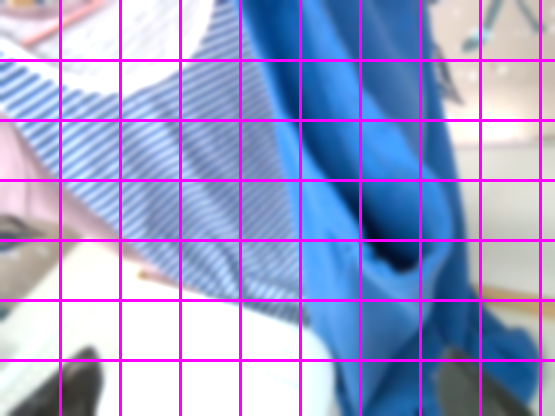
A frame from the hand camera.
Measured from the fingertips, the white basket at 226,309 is 9.7 in away.
